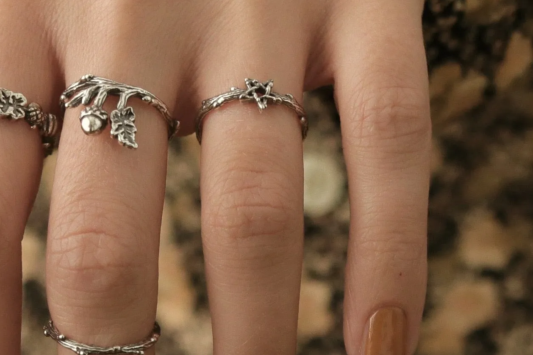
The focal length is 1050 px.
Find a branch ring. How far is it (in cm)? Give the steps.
Position in the image: (119, 116)
Edge pixels: (62, 92), (178, 128)
Apparent size = sqrt((178 - 62)^2 + (128 - 92)^2) = 121 px
Actual size: about 1.9 cm
Depth = focal length * actual size / apparent size = 1050 * 1.9 / 121 = 16.5 cm
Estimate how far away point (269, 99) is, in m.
0.17
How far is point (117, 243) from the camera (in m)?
0.17
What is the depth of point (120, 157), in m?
0.17
